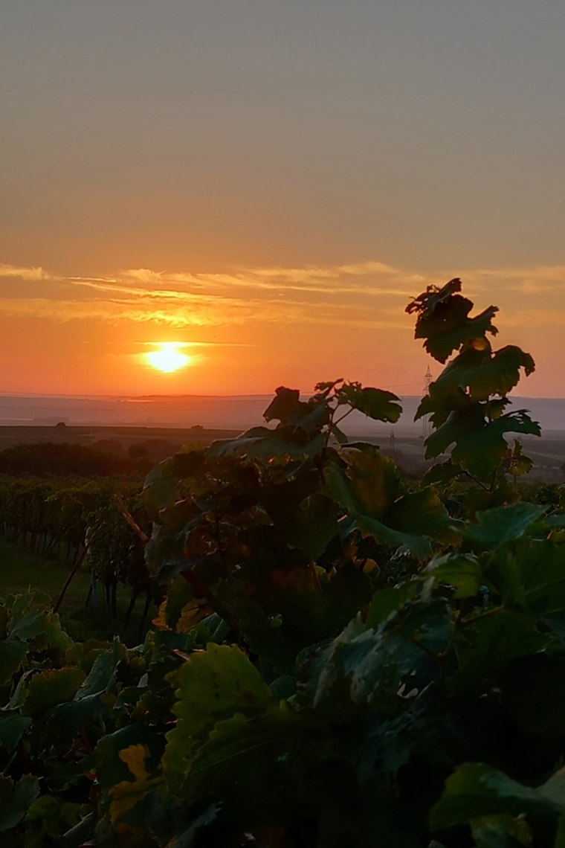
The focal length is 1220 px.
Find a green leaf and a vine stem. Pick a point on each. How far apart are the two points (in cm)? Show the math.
Green leaf: pixel (210, 701), depth ~ 104.6 cm
Vine stem: pixel (73, 573), depth ~ 167.4 cm
Difference across the image ~ 22.8 cm
Depth difference = 167.4 - 104.6 = 62.8 cm
Distance = sqrt(difference across the image**2 + depth difference**2) = sqrt(22.8**2 + 62.8**2) = 66.8 cm
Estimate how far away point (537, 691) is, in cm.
101.8
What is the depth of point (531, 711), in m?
1.011
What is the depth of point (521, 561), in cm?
100.6
